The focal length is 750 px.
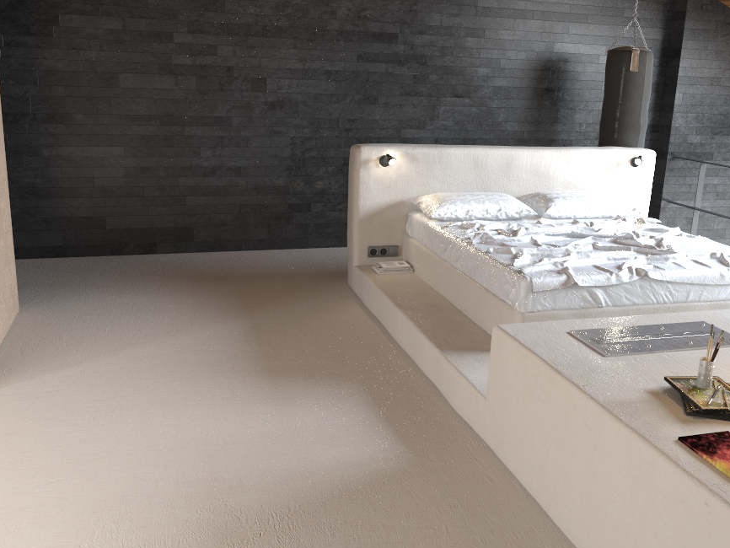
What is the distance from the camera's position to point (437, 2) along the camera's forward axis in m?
6.86

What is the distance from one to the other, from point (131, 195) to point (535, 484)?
4703 mm

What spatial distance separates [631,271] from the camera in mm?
4111

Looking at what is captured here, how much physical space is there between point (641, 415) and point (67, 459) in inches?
92.3

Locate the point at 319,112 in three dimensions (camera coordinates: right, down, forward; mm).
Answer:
(-417, -1471, 6815)

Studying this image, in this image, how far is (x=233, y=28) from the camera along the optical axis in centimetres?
642

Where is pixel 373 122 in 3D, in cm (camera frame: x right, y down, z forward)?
(8, -142, 699)

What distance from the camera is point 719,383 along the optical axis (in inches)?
105

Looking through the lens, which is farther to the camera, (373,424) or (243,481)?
(373,424)

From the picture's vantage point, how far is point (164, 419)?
11.9 ft

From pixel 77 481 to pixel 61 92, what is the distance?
13.4ft

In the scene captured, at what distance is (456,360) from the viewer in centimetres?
391

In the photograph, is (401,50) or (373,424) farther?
(401,50)

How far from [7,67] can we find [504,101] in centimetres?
441

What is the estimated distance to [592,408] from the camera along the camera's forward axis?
2.58 metres

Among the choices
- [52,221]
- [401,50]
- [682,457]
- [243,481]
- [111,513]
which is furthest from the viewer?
[401,50]

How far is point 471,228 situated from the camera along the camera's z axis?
5056 mm

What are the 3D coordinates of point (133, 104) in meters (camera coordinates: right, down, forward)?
(-1.95, -1.43, 6.35)

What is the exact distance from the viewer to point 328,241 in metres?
7.16

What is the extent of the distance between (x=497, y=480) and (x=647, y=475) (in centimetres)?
97

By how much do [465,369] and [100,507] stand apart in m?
1.80

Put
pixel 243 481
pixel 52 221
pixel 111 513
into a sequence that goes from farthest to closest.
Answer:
pixel 52 221 > pixel 243 481 > pixel 111 513

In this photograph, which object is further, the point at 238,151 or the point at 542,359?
the point at 238,151
